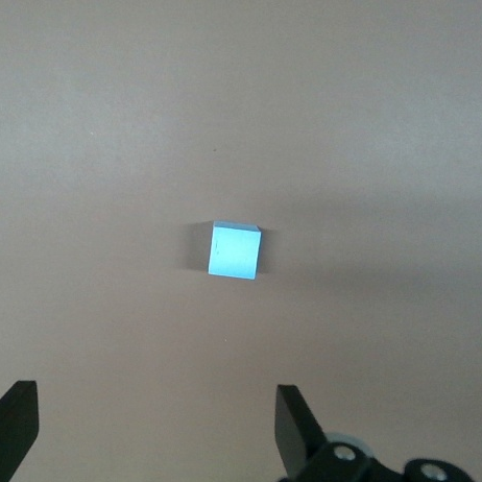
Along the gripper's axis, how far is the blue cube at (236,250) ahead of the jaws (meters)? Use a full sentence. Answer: The fingertips would draw even with the blue cube at (236,250) after a forward move of 0.342 m.
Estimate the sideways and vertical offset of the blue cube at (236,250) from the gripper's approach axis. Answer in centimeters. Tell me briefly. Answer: Move 7.6 cm to the right and 3.7 cm up.
